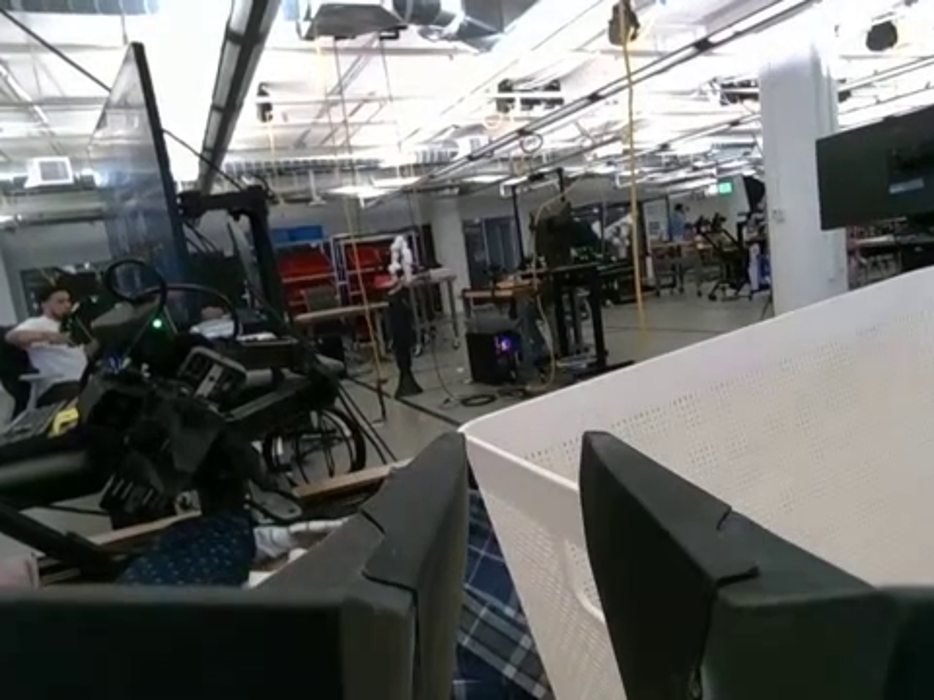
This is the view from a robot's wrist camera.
Seen from the hand camera, aiming at the blue plaid shirt seen at x=501, y=671 calls for a shift down.
For the fingertips to be even with the blue plaid shirt seen at x=501, y=671, the arm must advance 6.3 inches.
